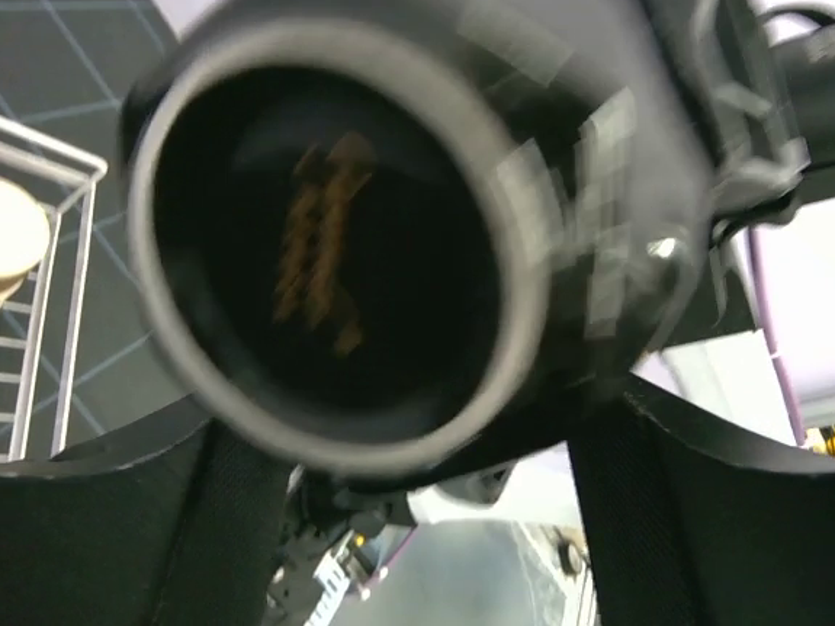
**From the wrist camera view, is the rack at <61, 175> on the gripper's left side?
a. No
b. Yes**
b

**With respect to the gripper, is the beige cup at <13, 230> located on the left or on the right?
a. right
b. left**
b

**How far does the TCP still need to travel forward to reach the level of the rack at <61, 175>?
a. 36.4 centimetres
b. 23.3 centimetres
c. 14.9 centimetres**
b

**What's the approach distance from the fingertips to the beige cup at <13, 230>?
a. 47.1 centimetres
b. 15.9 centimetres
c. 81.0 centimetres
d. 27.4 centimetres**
b

